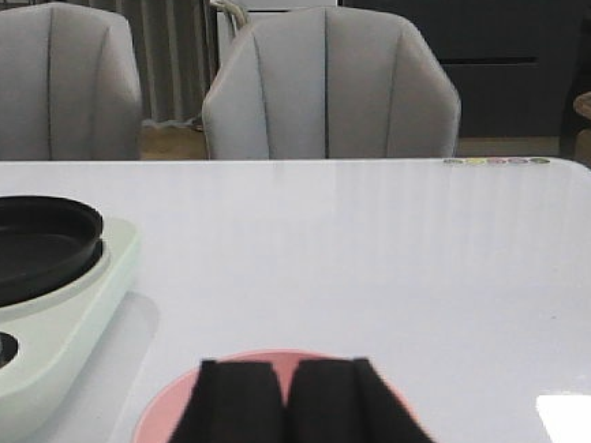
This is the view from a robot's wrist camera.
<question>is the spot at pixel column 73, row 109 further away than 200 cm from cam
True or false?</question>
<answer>false</answer>
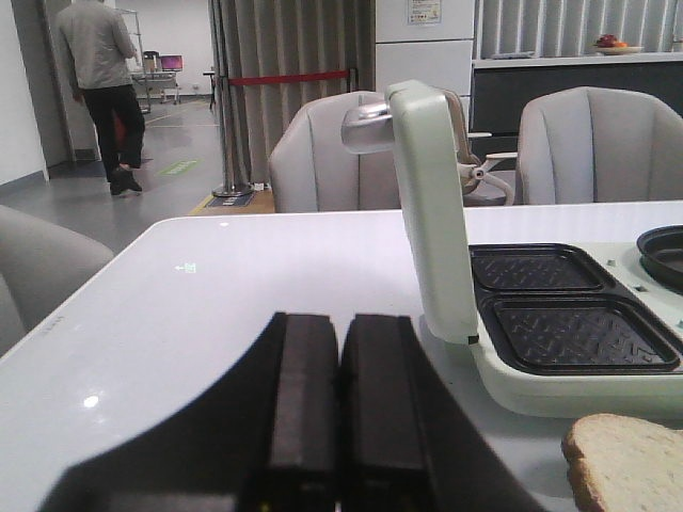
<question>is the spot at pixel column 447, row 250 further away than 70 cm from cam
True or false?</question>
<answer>false</answer>
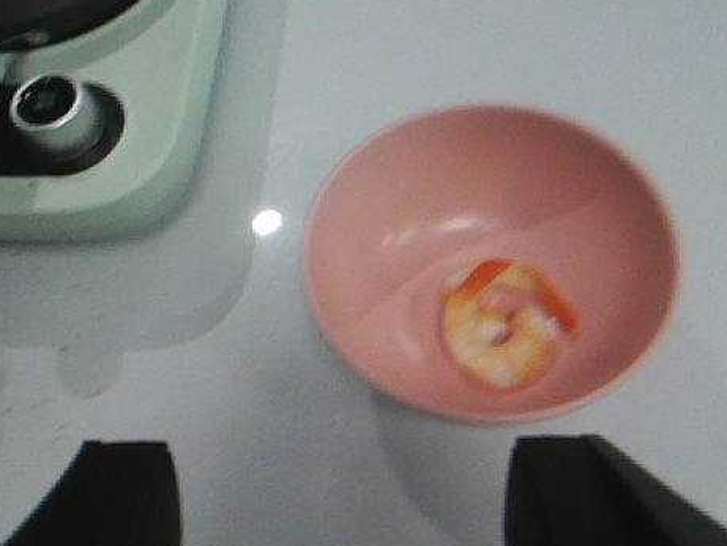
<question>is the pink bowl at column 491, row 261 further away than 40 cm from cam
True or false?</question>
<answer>false</answer>
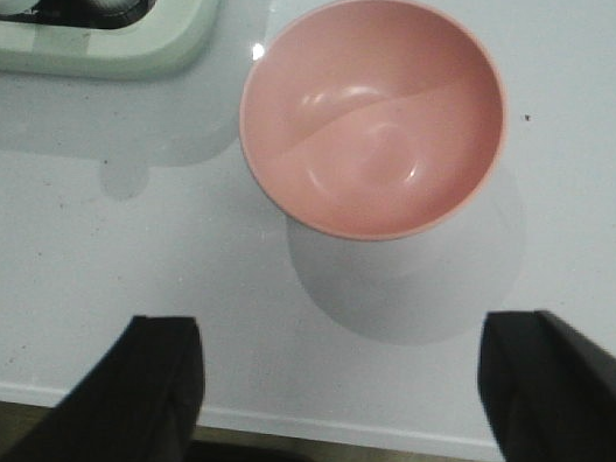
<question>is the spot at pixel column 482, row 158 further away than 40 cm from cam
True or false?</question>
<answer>false</answer>
